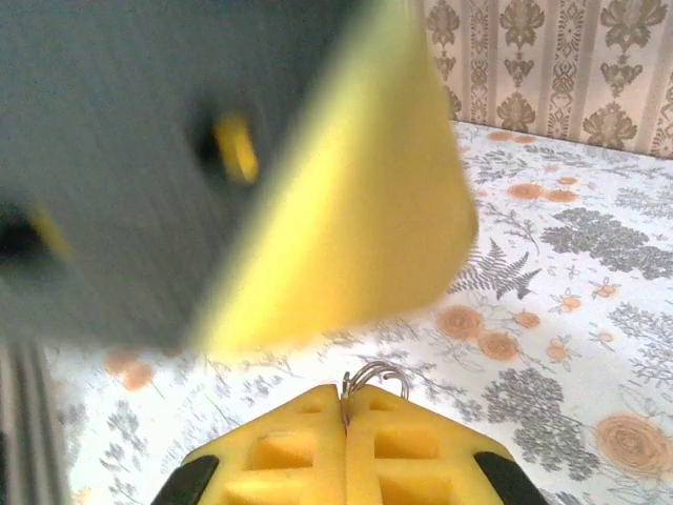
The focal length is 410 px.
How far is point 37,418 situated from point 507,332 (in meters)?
0.427

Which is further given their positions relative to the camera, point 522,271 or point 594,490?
point 522,271

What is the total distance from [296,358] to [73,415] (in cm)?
20.7

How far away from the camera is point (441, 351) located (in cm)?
34.3

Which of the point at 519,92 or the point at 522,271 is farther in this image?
the point at 519,92

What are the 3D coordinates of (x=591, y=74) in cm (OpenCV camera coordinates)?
(33.7, -23.8, 54.2)

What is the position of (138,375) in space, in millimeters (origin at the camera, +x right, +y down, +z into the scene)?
(-192, 117, 389)

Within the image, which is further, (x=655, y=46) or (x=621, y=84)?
(x=621, y=84)

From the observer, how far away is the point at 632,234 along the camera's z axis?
16.20 inches

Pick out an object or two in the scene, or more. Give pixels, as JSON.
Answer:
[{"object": "key", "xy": [373, 371]}]

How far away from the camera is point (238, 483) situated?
59 mm

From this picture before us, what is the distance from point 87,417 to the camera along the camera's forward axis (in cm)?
36.0

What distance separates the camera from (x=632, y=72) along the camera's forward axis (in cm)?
50.5

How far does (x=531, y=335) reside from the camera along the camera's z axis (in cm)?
33.9

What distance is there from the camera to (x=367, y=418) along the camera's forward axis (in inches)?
2.95

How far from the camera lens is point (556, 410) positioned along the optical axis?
28.3 cm

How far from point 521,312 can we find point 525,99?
0.418 metres
